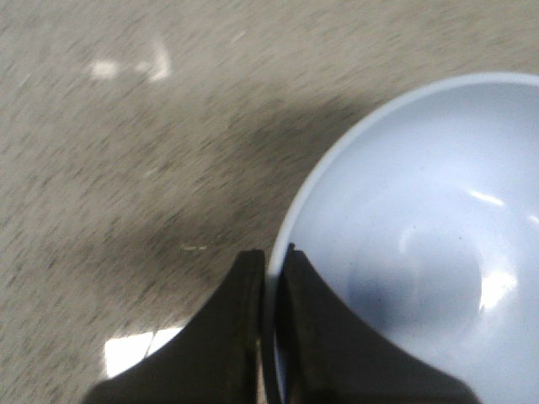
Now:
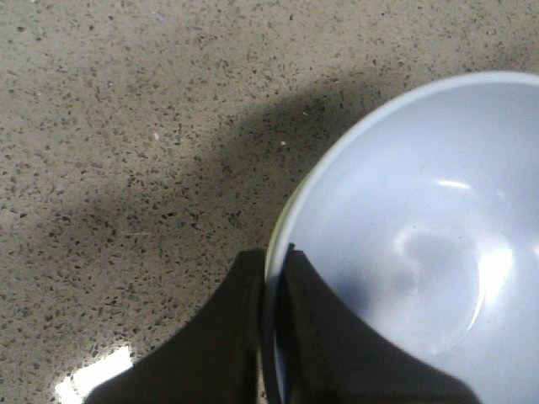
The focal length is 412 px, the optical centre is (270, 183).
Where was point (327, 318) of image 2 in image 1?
on the gripper
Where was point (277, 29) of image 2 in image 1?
out of view
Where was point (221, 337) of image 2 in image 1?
on the gripper
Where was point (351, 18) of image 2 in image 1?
out of view
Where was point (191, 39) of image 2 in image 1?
out of view
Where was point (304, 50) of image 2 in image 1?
out of view
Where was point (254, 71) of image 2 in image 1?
out of view
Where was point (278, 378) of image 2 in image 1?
on the gripper
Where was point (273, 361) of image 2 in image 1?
on the gripper
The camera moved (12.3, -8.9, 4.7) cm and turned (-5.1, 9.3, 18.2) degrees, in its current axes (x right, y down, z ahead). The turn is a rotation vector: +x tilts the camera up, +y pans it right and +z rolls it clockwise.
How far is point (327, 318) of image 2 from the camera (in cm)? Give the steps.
Same point in image 1: it moves with the camera, so can't triangulate
Depth by eye ≈ 8.1 cm
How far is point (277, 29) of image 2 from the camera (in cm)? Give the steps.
Same point in image 1: out of view, so can't triangulate
Depth by eye ≈ 22.3 cm
